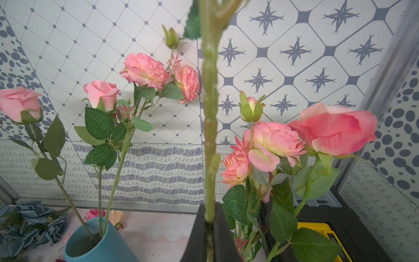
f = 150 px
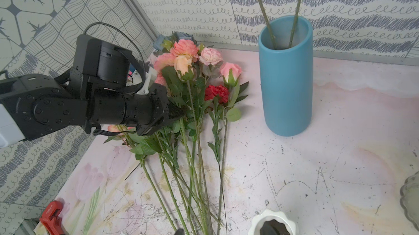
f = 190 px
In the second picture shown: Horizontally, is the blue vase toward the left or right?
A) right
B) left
A
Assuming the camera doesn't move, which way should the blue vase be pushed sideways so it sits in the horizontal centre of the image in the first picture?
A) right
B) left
A
